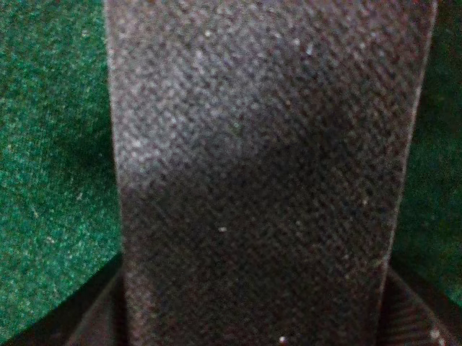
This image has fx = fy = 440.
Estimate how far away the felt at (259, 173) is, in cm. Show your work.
Real size ≈ 5.4 cm
Edges: (116, 173), (405, 173)
Size in pixels = 405 - 116 = 289 px
Depth = focal length · real size / size in pixels = 440 · 5.4 / 289 = 8.2 cm
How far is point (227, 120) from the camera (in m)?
0.081
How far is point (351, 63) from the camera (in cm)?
7.7
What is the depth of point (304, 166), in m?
0.083
